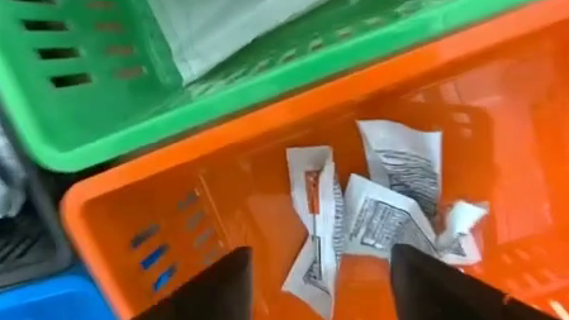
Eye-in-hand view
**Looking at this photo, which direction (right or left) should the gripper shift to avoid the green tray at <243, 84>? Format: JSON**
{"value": "right"}

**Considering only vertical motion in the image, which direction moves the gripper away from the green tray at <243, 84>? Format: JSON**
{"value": "down"}

